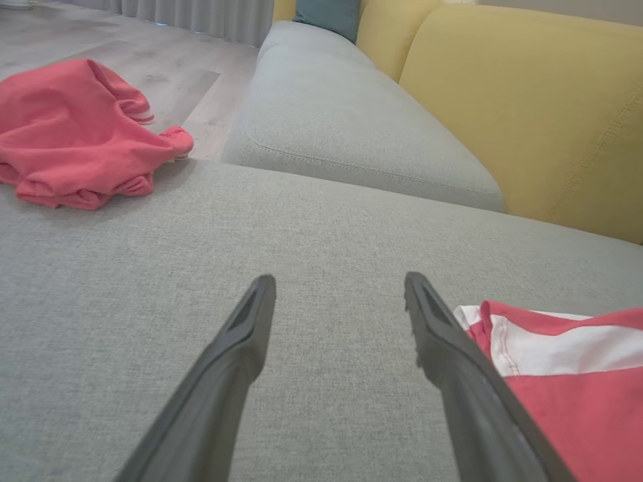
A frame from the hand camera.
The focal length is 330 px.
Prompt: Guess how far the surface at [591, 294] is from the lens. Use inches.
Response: 12.2 inches.

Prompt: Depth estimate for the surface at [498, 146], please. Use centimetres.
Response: 75.4 centimetres.

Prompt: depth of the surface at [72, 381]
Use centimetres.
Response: 15.7 centimetres.

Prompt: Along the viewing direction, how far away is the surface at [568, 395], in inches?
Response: 7.7 inches.

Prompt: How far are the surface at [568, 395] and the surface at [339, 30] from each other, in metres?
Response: 2.674 metres.

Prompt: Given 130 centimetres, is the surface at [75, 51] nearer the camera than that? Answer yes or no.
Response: No.

